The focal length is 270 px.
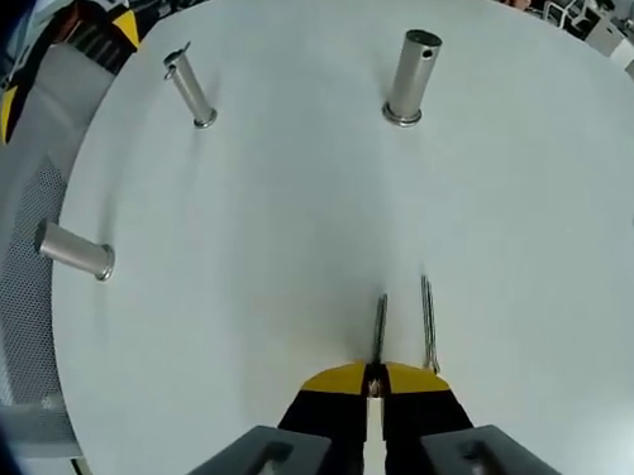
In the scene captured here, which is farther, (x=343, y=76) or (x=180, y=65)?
(x=343, y=76)

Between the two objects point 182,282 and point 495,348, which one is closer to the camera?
point 495,348

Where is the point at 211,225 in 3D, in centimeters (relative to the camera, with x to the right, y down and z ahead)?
(-6.1, -0.7, 14.8)

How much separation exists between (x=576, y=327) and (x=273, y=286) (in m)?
0.197

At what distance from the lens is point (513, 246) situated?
5.13 inches

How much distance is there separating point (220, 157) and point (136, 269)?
9.1 centimetres

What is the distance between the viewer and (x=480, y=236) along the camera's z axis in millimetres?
134

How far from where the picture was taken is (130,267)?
14.6cm

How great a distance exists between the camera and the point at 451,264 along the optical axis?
131mm

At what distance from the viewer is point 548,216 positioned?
0.439ft

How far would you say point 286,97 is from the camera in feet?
0.575

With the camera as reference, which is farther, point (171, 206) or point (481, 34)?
point (481, 34)

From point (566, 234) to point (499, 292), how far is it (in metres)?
0.080

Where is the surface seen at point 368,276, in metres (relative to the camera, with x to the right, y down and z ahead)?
(0.026, 0.019, 0.133)

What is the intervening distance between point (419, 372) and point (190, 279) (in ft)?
0.411

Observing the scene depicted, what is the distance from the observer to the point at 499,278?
125mm

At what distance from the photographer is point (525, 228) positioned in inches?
5.24
